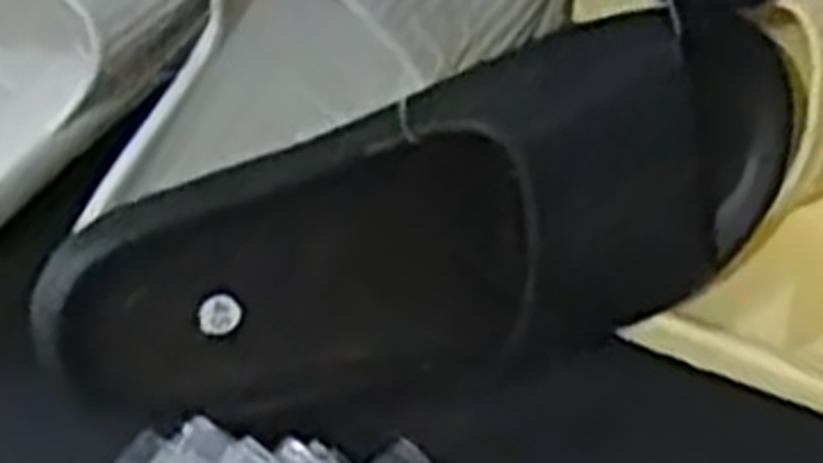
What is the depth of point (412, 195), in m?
0.561
